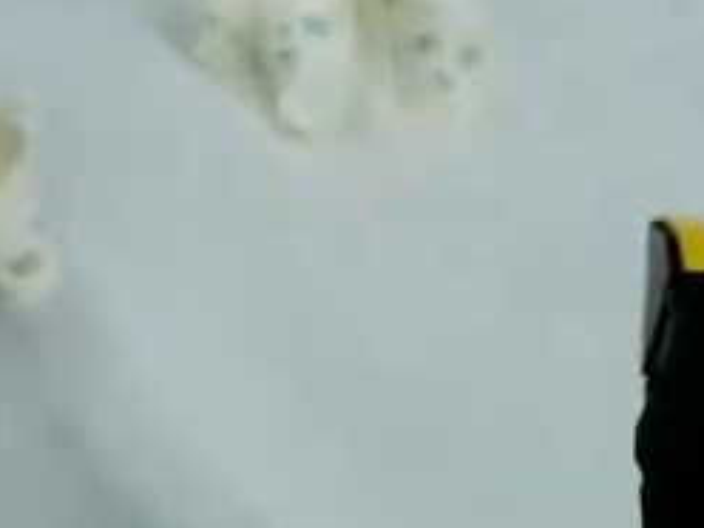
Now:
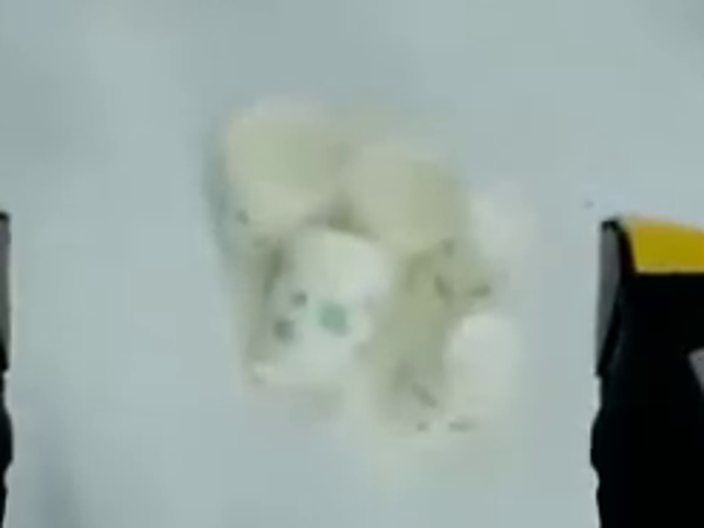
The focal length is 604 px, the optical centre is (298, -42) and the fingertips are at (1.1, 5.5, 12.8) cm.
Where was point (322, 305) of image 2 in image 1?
[304, 20]
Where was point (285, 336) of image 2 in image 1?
[288, 61]
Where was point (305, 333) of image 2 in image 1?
[301, 49]
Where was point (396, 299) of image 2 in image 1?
[356, 4]
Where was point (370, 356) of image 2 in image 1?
[364, 50]
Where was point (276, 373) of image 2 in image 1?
[290, 100]
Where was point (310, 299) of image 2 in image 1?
[295, 23]
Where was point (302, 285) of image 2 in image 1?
[284, 21]
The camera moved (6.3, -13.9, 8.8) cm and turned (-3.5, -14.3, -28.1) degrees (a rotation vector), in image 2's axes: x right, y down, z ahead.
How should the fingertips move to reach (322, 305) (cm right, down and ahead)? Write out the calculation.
Same point in image 1: (304, 20)
Lens distortion: too large to triangulate
Estimated depth ≈ 27.6 cm
Right of the camera ≈ 1.2 cm
Down from the camera ≈ 17.9 cm
Offset = (right, down, depth) - fingertips = (1.2, 17.9, 27.6) - (1.1, 5.5, 12.8) = (0.1, 12.4, 14.8) cm
If I closed now, would that point be between the fingertips? no
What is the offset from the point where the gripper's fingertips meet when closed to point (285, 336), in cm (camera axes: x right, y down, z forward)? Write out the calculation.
Same point in image 1: (288, 61)
Lens distortion: too large to triangulate
Estimated depth ≈ 26.6 cm
Right of the camera ≈ -0.7 cm
Down from the camera ≈ 19.4 cm
Offset = (right, down, depth) - fingertips = (-0.7, 19.4, 26.6) - (1.1, 5.5, 12.8) = (-1.8, 13.9, 13.8) cm
If I closed now, would that point be between the fingertips? no
